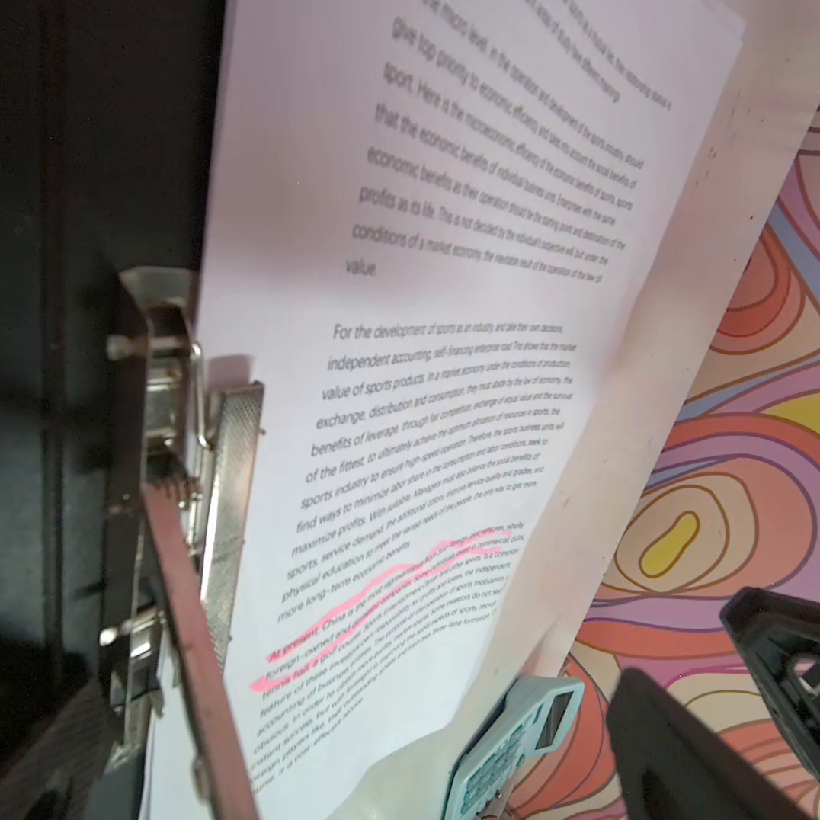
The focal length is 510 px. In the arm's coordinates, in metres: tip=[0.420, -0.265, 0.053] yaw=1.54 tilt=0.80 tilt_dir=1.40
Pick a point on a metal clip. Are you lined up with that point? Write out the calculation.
Metal clip: at (232, 473)
Where the gripper would land if it went straight down: (231, 598)
Offset right in the picture ~ 0.004 m
Offset up in the picture ~ 0.032 m
Picture right, in the arm's axes = (cos(yaw), sin(yaw)) = (cos(1.54), sin(1.54)) = (0.031, 1.000)
Picture up, in the arm's axes = (-sin(yaw), cos(yaw)) = (-1.000, 0.031)
Move = offset right * picture right + offset up * picture up = 0.004 * (0.031, 1.000) + 0.032 * (-1.000, 0.031) = (-0.032, 0.005) m
Target = tip + move = (0.420, -0.265) + (-0.032, 0.005) = (0.388, -0.260) m
Length of the move = sqrt((-0.032)**2 + 0.005**2) = 0.032 m
Lined up (within 0.02 m)? 0.032 >= 0.02, so no
